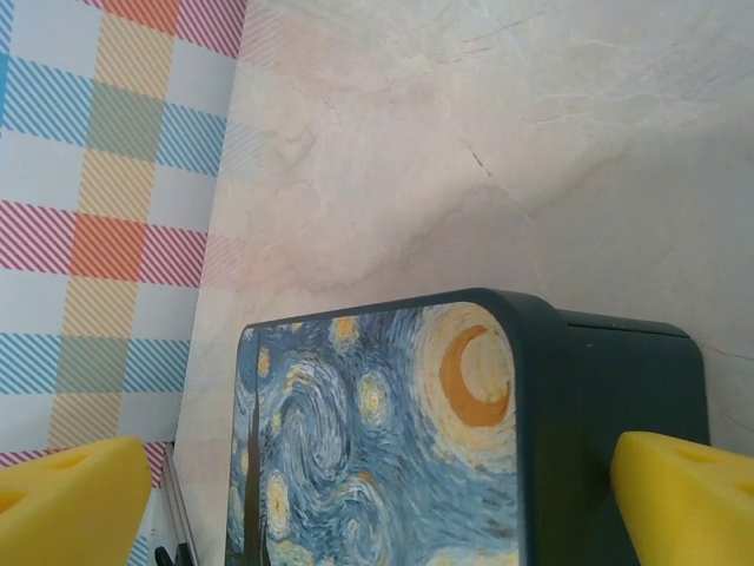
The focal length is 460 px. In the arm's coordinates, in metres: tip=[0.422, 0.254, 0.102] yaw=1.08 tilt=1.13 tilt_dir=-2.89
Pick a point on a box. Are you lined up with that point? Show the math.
Box: pixel (389, 438)
Where the gripper would land if lowered vertically: (433, 455)
Offset right in the picture ≈ -0.018 m
Offset up in the picture ≈ 0.003 m
Picture right, in the arm's axes = (cos(yaw), sin(yaw)) = (cos(1.08), sin(1.08)) = (0.471, 0.882)
Picture up, in the arm's axes = (-sin(yaw), cos(yaw)) = (-0.882, 0.471)
Move = offset right * picture right + offset up * picture up = -0.018 * (0.471, 0.882) + 0.003 * (-0.882, 0.471) = (-0.011, -0.014) m
Goal = tip + move = (0.422, 0.254) + (-0.011, -0.014) = (0.411, 0.240) m
Length of the move = sqrt((-0.011)^2 + (-0.014)^2) = 0.018 m
Lined up (within 0.02 m)? 0.018 < 0.02, so yes
